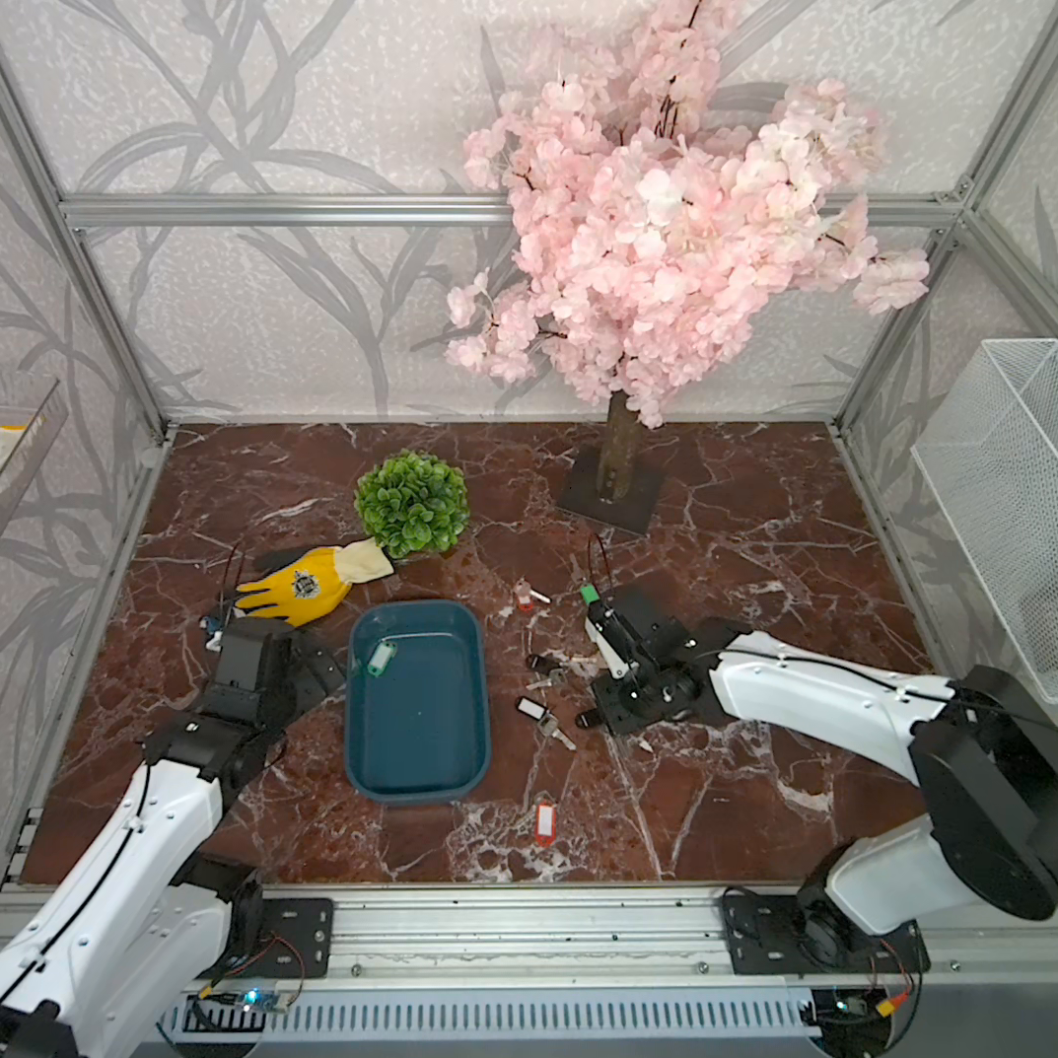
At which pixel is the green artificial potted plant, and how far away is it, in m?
(413, 502), 0.953 m
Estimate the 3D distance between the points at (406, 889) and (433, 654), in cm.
27.3
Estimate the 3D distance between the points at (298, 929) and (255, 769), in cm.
25.2
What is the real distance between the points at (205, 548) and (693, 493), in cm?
75.0
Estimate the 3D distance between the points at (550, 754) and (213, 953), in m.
0.412
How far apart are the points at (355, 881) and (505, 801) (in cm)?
18.5
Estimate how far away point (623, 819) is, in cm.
82.9
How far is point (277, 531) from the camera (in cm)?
109.1
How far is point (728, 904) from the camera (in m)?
0.758
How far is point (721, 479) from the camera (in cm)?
115.2
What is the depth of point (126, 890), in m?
0.475
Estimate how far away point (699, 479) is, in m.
1.158
